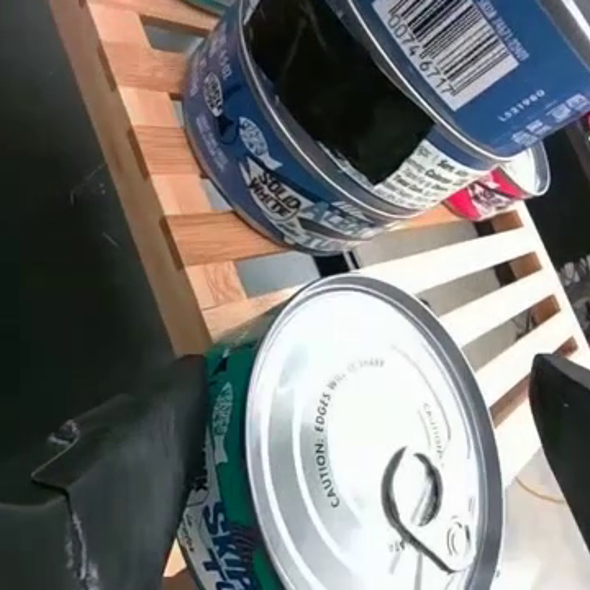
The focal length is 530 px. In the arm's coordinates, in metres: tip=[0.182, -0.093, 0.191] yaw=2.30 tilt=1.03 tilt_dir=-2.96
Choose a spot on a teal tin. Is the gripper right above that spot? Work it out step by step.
Teal tin: pixel (351, 443)
Spot straight below the gripper: (327, 396)
Error right in the image ≈ 0.008 m
Error up in the image ≈ -0.009 m
Image right, in the arm's axes = (cos(yaw), sin(yaw)) = (cos(2.30), sin(2.30)) = (-0.666, 0.746)
Image up, in the arm's axes = (-sin(yaw), cos(yaw)) = (-0.746, -0.666)
Move = error right × image right + error up × image up = 0.008 × (-0.666, 0.746) + (-0.009) × (-0.746, -0.666) = (0.001, 0.012) m
New position = tip + move = (0.182, -0.093) + (0.001, 0.012) = (0.183, -0.081) m
Distance to move = √(0.001² + 0.012²) = 0.012 m
Lined up (within 0.02 m)? 0.012 < 0.02, so yes
